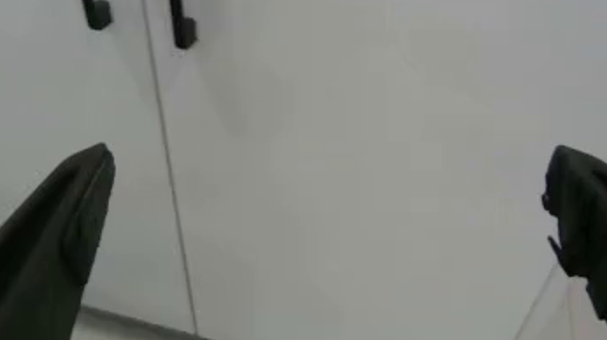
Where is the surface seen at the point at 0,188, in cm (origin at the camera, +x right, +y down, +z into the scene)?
(-38.3, 2.4, 71.1)

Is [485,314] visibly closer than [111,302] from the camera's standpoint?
Yes

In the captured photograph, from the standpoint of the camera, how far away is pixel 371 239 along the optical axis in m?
0.587

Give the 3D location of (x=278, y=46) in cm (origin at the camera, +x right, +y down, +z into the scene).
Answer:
(-2.2, -10.0, 46.4)

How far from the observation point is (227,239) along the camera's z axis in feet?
2.143

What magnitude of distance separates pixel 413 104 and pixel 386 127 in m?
0.034

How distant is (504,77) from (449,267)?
9.02 inches

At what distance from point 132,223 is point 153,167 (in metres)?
0.112

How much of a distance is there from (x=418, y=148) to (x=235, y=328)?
1.373 feet

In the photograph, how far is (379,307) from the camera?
66.0 cm

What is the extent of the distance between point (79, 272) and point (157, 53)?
42.9cm

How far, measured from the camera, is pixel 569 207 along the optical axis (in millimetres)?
112

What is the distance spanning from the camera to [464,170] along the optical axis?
0.497 m

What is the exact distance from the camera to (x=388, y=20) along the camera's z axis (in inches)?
16.65

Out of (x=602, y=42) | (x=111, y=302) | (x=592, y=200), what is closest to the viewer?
(x=592, y=200)

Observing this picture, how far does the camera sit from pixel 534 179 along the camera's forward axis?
480mm

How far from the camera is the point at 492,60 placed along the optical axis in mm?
422

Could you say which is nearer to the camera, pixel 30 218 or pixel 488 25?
pixel 30 218

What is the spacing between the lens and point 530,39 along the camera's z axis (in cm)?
40.2

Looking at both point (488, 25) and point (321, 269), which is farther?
point (321, 269)

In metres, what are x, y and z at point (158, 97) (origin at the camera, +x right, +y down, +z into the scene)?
(-0.137, -0.068, 0.537)

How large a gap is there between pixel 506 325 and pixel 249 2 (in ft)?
1.409

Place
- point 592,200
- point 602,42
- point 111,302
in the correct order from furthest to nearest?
point 111,302 > point 602,42 > point 592,200
